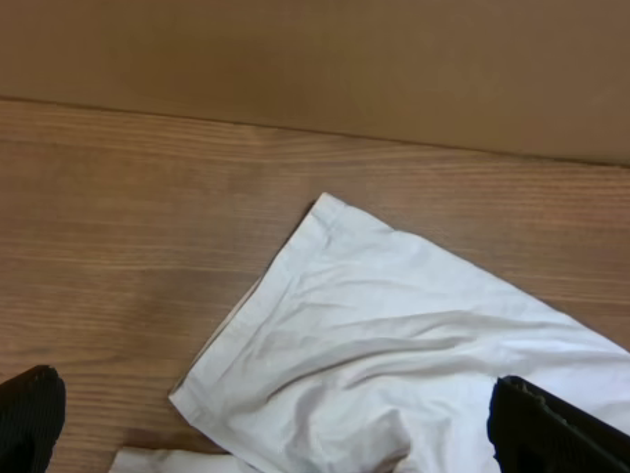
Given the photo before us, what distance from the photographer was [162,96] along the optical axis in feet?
1.46

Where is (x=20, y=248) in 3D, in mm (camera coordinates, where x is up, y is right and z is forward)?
(-12, -292, 420)

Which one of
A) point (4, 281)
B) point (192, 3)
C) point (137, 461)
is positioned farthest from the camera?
point (4, 281)

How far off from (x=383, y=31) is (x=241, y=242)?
23.4 cm

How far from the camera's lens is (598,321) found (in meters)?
0.48

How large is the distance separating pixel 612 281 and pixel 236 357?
40.3 cm

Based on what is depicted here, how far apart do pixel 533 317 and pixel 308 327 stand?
9.14 inches

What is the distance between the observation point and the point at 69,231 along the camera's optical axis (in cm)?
43.2

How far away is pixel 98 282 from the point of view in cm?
42.2

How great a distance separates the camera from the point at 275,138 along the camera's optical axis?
49.3 cm

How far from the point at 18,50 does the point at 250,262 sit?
29.0 cm

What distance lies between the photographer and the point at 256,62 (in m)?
0.39

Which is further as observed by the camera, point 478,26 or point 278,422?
point 278,422

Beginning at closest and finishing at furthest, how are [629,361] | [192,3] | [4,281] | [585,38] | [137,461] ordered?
[192,3] → [585,38] → [137,461] → [4,281] → [629,361]

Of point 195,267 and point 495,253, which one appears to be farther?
point 495,253

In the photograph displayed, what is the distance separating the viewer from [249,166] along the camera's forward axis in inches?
18.87

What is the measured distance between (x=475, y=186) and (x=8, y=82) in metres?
0.51

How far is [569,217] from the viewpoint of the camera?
20.30 inches

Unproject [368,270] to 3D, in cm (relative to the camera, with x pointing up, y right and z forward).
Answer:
(-3.4, 5.3, 46.5)

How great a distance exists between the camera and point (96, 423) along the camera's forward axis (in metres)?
0.39

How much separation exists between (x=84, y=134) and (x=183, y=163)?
4.39 inches

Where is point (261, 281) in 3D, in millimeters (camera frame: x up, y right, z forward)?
(-45, -54, 446)

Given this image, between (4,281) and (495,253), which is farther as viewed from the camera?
(495,253)
